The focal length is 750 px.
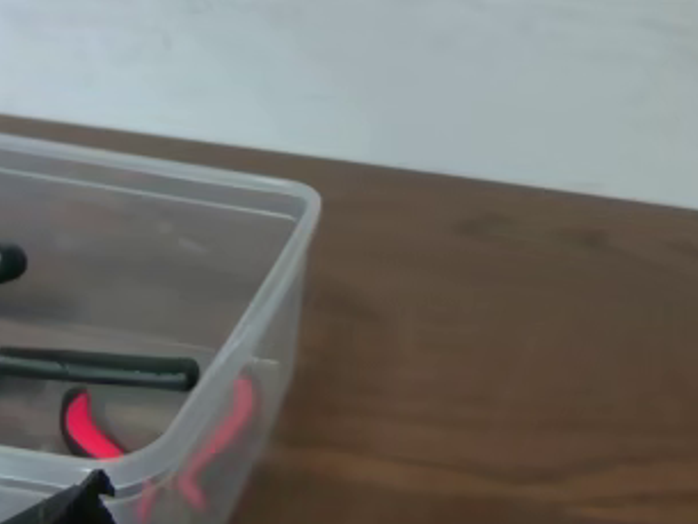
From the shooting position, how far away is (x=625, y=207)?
58.6 centimetres

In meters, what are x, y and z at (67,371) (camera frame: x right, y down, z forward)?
(-0.121, 0.048, 0.347)

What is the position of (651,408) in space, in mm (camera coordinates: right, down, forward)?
(161, 78, 375)

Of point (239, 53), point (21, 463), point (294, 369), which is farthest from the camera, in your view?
point (239, 53)

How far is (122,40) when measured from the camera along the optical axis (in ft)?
1.987

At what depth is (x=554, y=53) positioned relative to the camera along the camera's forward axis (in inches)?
21.52

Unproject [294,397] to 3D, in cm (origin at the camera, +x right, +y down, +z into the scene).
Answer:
(-2.6, 6.7, 37.5)

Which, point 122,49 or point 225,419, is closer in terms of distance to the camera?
point 225,419

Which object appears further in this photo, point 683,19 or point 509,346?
point 683,19

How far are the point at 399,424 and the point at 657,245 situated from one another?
0.286 meters

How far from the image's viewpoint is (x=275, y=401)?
352mm

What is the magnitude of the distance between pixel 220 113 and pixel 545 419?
1.251 feet

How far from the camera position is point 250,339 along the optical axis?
0.256m

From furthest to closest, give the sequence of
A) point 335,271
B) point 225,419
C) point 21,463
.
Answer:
1. point 335,271
2. point 225,419
3. point 21,463

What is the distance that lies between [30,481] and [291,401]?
0.176m

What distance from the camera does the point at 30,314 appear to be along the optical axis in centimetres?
41.7

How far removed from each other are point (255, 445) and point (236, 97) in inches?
13.83

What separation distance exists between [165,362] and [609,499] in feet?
0.688

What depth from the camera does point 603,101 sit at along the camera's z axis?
55.8 cm

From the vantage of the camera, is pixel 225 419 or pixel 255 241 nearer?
pixel 225 419

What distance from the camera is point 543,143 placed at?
584 mm

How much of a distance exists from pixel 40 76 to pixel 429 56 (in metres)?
0.312

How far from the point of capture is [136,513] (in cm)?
21.3
